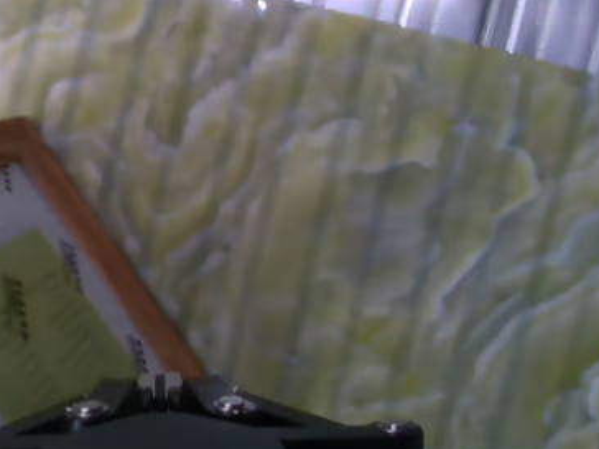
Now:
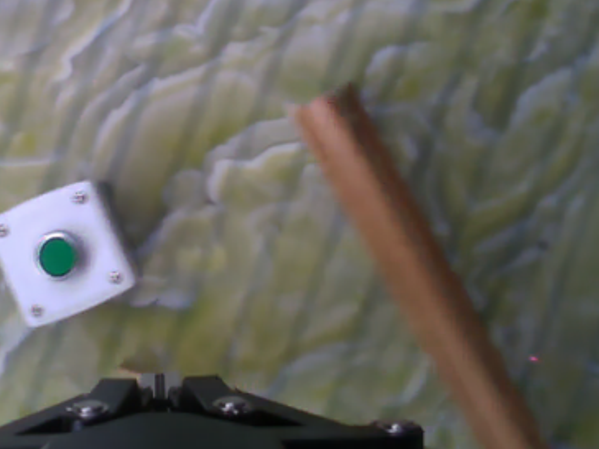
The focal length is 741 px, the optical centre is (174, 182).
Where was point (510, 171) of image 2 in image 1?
[191, 183]
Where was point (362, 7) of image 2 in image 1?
[34, 46]
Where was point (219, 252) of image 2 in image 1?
out of view
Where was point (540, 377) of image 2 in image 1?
[244, 374]
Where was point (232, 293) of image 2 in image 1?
out of view
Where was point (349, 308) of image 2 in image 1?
hidden
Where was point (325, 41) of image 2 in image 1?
[2, 82]
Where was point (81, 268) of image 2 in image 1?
out of view
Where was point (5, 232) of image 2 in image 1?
out of view
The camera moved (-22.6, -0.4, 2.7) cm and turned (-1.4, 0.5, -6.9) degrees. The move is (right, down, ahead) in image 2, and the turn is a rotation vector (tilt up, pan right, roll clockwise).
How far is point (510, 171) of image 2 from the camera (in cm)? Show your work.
Same point in image 1: (191, 183)
Lens distortion: small
Corrected for the turn = (191, 183) rotated by (1.4, -0.5, 6.9) degrees = (185, 167)
Shift in x = 185 - 510 = -325 px
Pixels from centre = 185 - 174 = 11 px
Depth = (focal length * move right - pixels from centre * move ahead) / shift = (741 * (-22.6) - 11 * 2.7) / (-325) = (-16746.6 - 29.7) / (-325) = -16776.3 / (-325) = 51.6 cm
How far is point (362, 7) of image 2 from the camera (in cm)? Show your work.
Same point in image 1: (34, 46)
Lens distortion: small
Corrected for the turn = (34, 46) rotated by (1.4, -0.5, 6.9) degrees = (45, 11)
Shift in x = 45 - 362 = -317 px
Pixels from centre = 45 - 174 = -129 px
Depth = (focal length * move right - pixels from centre * move ahead) / shift = (741 * (-22.6) - (-129) * 2.7) / (-317) = (-16746.6 - (-348.3)) / (-317) = -16398.3 / (-317) = 51.7 cm
